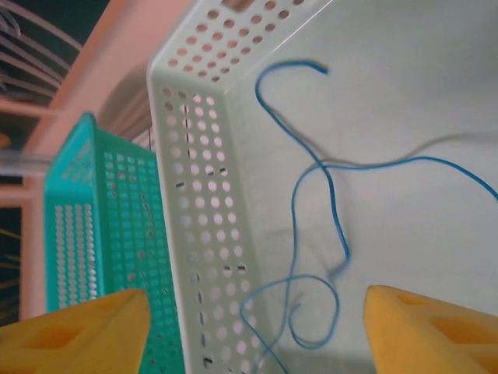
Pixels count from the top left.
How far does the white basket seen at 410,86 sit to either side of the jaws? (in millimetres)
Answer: Best guess: 95 millimetres right.
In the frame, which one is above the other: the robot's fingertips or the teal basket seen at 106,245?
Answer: In the frame, the teal basket seen at 106,245 is above the robot's fingertips.
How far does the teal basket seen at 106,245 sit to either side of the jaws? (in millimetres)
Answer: Best guess: 137 millimetres left.
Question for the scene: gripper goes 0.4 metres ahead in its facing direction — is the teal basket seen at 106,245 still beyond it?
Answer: no
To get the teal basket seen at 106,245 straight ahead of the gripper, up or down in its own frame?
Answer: Move down.
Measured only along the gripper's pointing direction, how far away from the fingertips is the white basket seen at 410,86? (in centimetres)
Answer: The white basket seen at 410,86 is 13 centimetres ahead.
